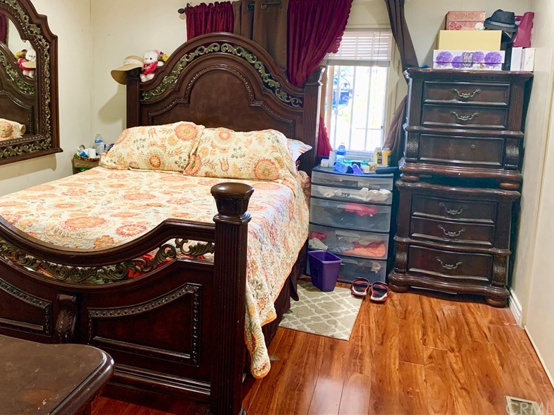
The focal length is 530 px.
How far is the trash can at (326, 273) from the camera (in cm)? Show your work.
Edges: (324, 250), (324, 292)
Real size ≈ 28.9 cm
Apparent size = 292 − 250 = 42 px
Distance = focal length × real size / apparent size = 530 × 28.9 / 42 = 364.7 cm
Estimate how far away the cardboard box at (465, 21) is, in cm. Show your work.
Edges: (444, 20), (484, 20)
Real size ≈ 27.9 cm
Apparent size = 484 − 444 = 40 px
Distance = focal length × real size / apparent size = 530 × 27.9 / 40 = 369.7 cm
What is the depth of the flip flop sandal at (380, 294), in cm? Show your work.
Edges: (379, 282), (379, 303)
Real size ≈ 14.7 cm
Apparent size = 303 − 282 = 21 px
Distance = focal length × real size / apparent size = 530 × 14.7 / 21 = 371.0 cm
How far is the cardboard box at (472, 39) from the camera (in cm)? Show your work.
Edges: (437, 40), (501, 40)
Real size ≈ 43.2 cm
Apparent size = 501 − 437 = 64 px
Distance = focal length × real size / apparent size = 530 × 43.2 / 64 = 357.8 cm
